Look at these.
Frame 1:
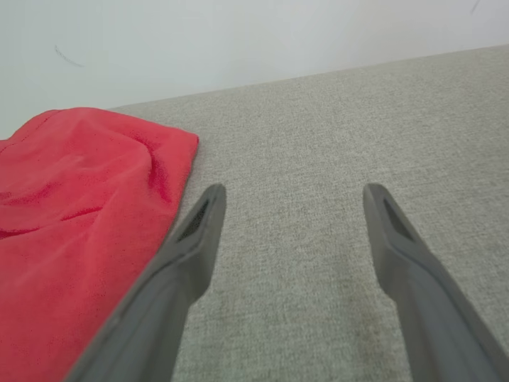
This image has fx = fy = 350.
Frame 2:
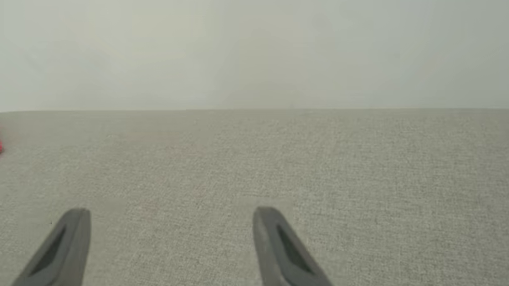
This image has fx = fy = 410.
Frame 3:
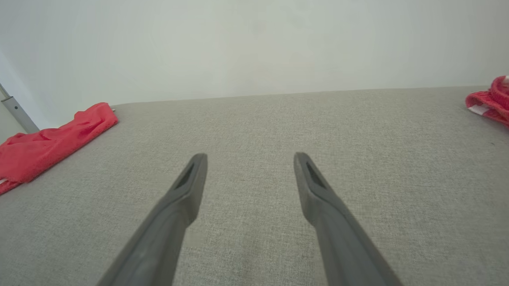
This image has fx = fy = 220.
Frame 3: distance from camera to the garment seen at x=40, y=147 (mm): 334
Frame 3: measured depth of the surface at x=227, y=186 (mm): 228
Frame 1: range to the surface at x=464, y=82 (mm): 236
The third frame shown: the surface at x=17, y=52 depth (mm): 763
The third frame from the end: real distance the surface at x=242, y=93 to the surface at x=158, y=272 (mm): 250
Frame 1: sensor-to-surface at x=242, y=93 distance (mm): 306
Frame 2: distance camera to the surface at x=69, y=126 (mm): 418
